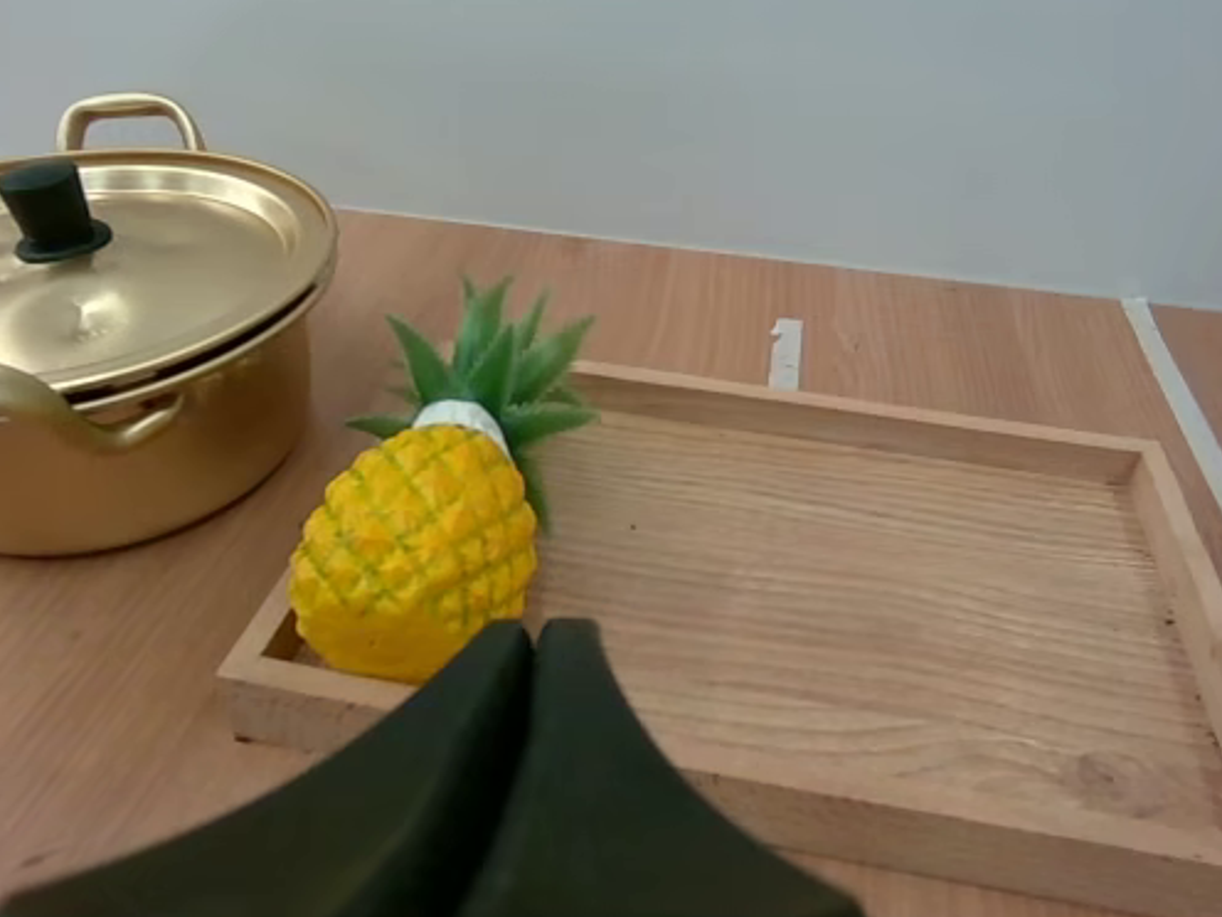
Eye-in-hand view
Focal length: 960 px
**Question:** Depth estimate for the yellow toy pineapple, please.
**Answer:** 219 millimetres

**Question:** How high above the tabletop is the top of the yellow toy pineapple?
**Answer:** 68 millimetres

